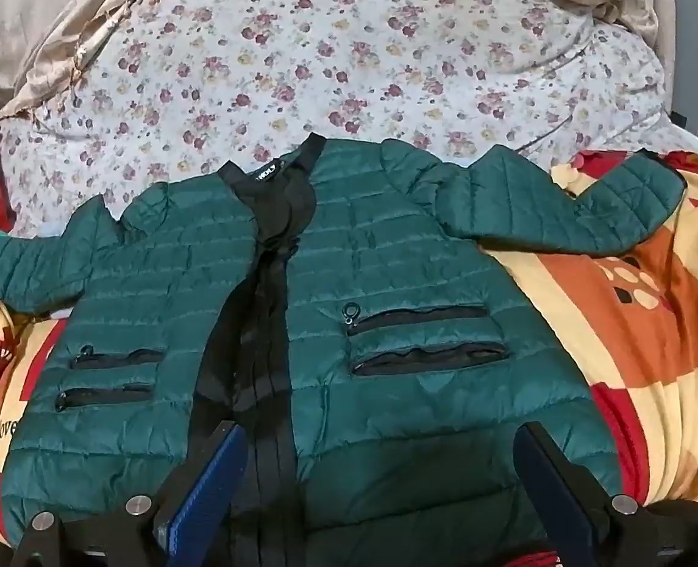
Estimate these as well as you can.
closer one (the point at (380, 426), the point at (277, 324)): The point at (380, 426)
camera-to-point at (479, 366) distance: 236 mm
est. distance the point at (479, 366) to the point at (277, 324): 159 mm
